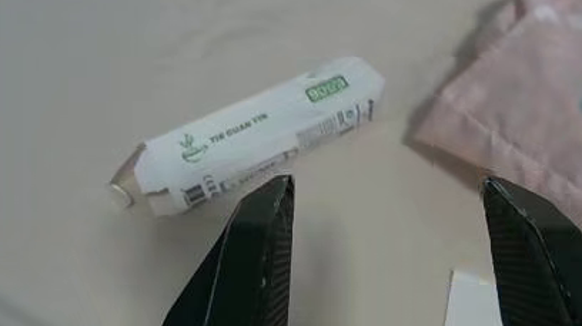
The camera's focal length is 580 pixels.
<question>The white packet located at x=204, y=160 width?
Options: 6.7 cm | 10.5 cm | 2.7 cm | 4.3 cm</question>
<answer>4.3 cm</answer>
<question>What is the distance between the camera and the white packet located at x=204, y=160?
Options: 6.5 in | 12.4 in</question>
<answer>12.4 in</answer>
